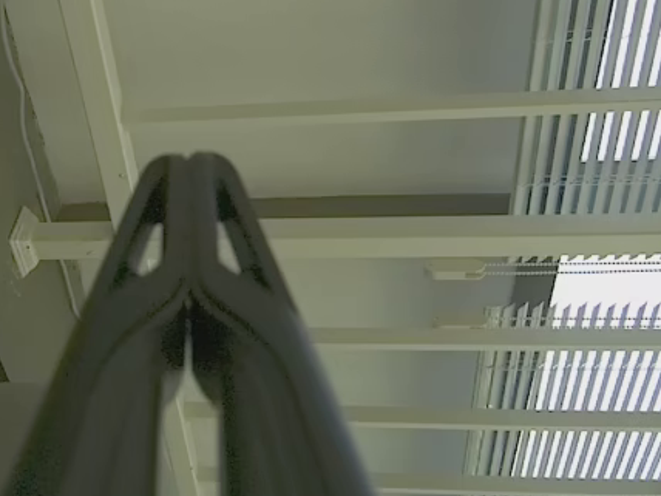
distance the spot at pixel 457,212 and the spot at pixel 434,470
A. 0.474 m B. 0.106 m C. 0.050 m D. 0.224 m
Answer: A.
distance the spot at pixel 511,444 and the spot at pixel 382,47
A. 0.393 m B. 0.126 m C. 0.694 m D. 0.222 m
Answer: C.
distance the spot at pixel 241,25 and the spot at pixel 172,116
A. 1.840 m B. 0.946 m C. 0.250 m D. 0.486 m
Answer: C.
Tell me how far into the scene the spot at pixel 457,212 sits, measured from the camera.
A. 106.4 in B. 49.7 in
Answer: B.
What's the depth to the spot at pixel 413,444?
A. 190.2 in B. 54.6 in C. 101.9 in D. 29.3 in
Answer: B.
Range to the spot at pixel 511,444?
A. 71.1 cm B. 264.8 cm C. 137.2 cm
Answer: C.
